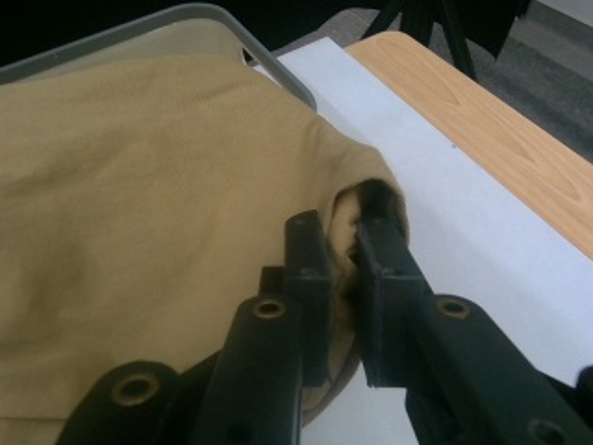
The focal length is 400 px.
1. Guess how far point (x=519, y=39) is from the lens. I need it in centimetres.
146.8 cm
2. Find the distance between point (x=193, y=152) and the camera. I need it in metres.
0.181 m
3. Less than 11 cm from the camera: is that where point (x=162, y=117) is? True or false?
false
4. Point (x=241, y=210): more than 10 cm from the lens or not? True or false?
true
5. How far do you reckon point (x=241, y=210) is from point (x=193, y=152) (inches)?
1.4 in
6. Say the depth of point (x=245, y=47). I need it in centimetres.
31.4 cm
